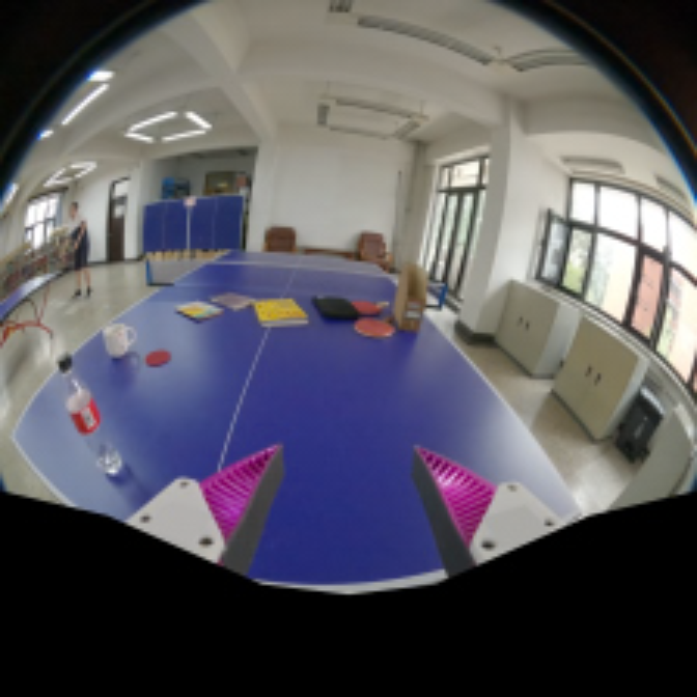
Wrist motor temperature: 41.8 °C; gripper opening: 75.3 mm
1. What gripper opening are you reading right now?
My gripper opening reads 75.3 mm.
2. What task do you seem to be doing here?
I seem to be getting ready to handle the objects on the blue table, though nothing is in my gripper yet.
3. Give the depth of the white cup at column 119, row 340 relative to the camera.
0.61 m.
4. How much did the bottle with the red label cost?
I can't tell its price from the photo
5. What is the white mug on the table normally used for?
Holding drinks
